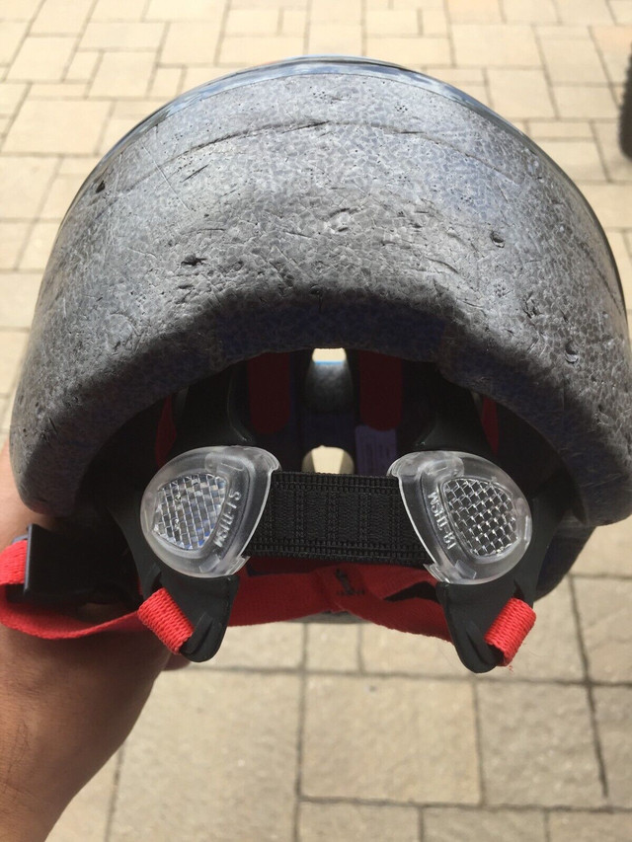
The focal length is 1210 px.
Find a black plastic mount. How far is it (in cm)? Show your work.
Position in the image: (499, 592)
Opposite edges: (457, 651), (566, 480)
Apparent span = √((566 − 457)² + (651 − 480)²) = 203 px
Real span ≈ 6.6 cm
Distance from the camera = focal length × real span ÷ apparent span = 1210 × 6.6 ÷ 203 = 39.3 cm
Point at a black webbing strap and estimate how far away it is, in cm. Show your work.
Position in the image: (337, 520)
Opposite edges: (264, 512), (414, 530)
Apparent span = √((414 − 264)² + (530 − 512)²) = 151 px
Real span ≈ 4.8 cm
Distance from the camera = focal length × real span ÷ apparent span = 1210 × 4.8 ÷ 151 = 38.5 cm
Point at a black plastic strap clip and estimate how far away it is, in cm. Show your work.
Position in the image: (70, 574)
Opposite edges: (26, 565), (137, 588)
Apparent span = √((137 − 26)² + (588 − 565)²) = 113 px
Real span ≈ 4.2 cm
Distance from the camera = focal length × real span ÷ apparent span = 1210 × 4.2 ÷ 113 = 45.0 cm
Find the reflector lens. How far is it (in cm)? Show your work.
Position in the image: (464, 514)
Opposite edges: (410, 453), (511, 569)
Apparent span = √((511 − 410)² + (569 − 453)²) = 154 px
Real span ≈ 4.9 cm
Distance from the camera = focal length × real span ÷ apparent span = 1210 × 4.9 ÷ 154 = 38.5 cm
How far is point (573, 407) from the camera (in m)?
0.365
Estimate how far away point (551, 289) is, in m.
0.373
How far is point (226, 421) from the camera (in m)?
0.403
